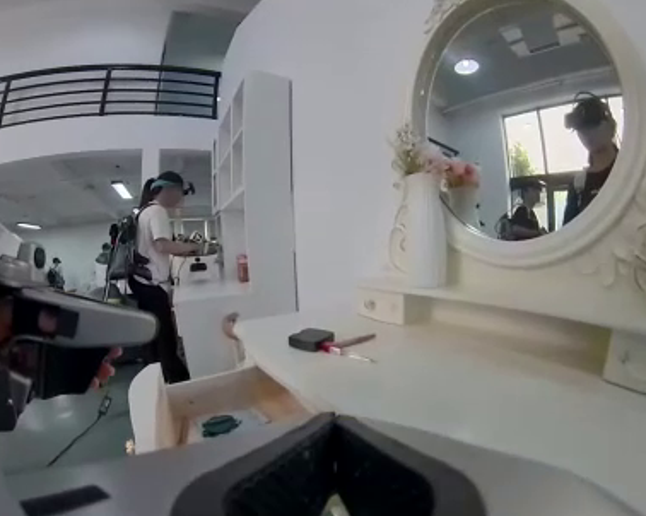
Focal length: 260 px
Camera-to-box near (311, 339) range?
The distance between the lens and the box near (311, 339) is 43.6 cm.

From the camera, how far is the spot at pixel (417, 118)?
The distance between the lens and the spot at pixel (417, 118) is 61.2 cm.

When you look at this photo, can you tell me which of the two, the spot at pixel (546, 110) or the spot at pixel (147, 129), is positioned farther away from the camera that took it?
Of the pair the spot at pixel (546, 110) and the spot at pixel (147, 129), the one farther out is the spot at pixel (147, 129).

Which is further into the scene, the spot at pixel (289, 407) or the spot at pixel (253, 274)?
Looking at the spot at pixel (289, 407) and the spot at pixel (253, 274), the one further back is the spot at pixel (253, 274).

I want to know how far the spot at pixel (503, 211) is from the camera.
Measured from the camera, the spot at pixel (503, 211) is 46.7 cm away.

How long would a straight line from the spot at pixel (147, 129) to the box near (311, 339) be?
Going straight from the spot at pixel (147, 129) to the box near (311, 339) covers 376.7 cm.

